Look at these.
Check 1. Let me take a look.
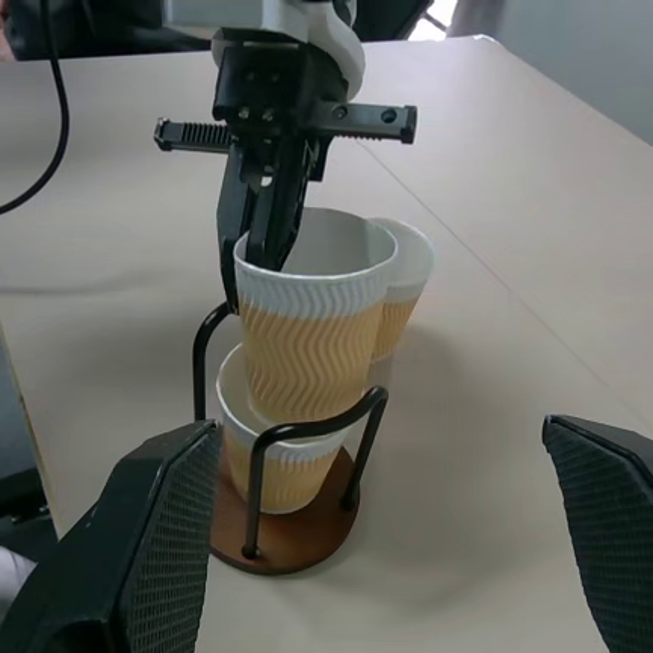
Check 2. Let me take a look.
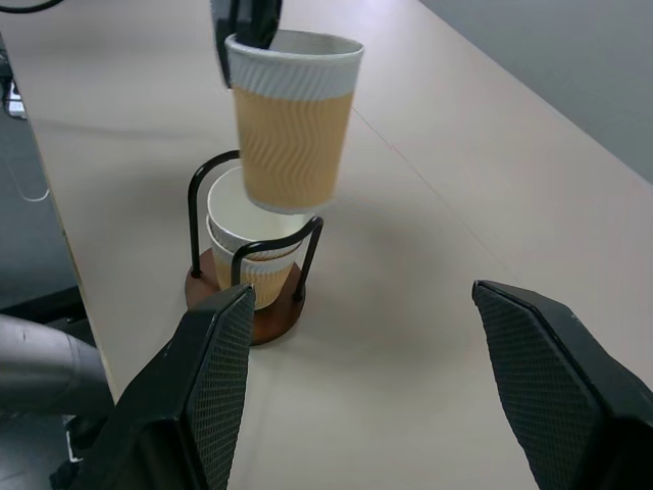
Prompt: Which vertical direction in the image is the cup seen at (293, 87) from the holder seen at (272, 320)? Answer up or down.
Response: Up.

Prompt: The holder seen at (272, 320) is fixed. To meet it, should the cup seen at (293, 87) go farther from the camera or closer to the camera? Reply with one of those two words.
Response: Farther.

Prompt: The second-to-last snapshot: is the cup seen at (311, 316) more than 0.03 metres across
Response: Yes.

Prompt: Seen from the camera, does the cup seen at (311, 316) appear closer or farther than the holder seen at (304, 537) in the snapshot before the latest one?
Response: Closer.

